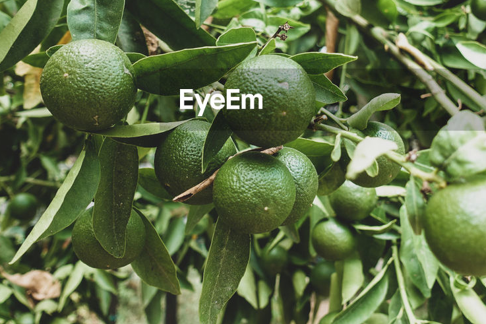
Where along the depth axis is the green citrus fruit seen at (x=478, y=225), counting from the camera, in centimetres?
About 23.7 centimetres.
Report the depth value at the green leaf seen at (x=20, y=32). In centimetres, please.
About 30.6 centimetres.
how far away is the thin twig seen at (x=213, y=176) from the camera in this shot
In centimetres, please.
About 29.9 centimetres.
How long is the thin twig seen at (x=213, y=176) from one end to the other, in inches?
About 2.5 inches.
